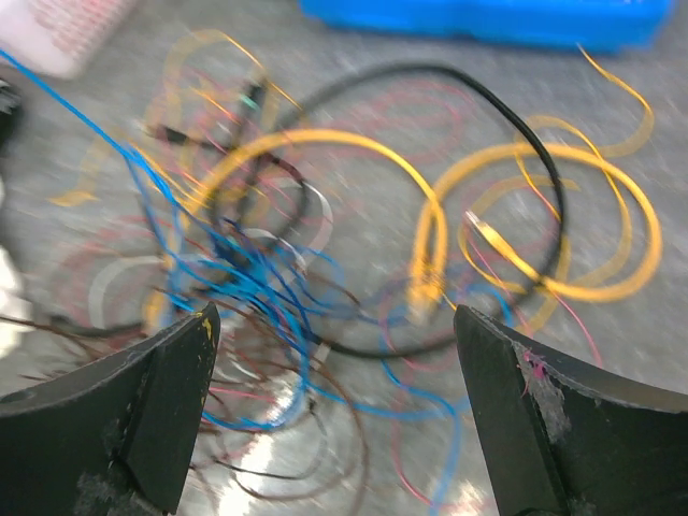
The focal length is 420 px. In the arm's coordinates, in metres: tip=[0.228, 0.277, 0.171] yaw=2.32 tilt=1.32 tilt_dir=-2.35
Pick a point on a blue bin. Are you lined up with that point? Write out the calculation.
Blue bin: at (605, 26)
Where the gripper would land if lowered straight down: (373, 386)
Error right in the picture ≈ 0.202 m
Error up in the picture ≈ 0.266 m
Picture right, in the arm's axes = (cos(yaw), sin(yaw)) = (cos(2.32), sin(2.32)) = (-0.681, 0.732)
Picture up, in the arm's axes = (-sin(yaw), cos(yaw)) = (-0.732, -0.681)
Move = error right × picture right + error up × picture up = 0.202 × (-0.681, 0.732) + 0.266 × (-0.732, -0.681) = (-0.332, -0.033) m
Target = tip + move = (0.228, 0.277) + (-0.332, -0.033) = (-0.104, 0.244) m
Distance to move = √((-0.332)² + (-0.033)²) = 0.334 m
Lined up (within 0.02 m)? 0.334 ≥ 0.02, so no
